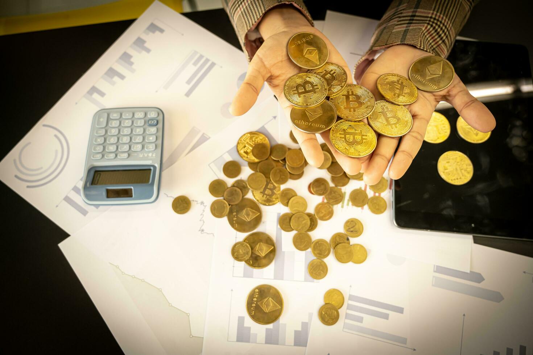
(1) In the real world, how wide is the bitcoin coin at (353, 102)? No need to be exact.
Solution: 4 cm
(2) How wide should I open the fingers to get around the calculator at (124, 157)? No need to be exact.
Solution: 8 cm
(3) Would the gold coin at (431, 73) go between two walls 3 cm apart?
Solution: no
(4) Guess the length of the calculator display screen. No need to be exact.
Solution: 6 cm
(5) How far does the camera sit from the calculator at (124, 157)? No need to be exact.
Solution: 38 cm
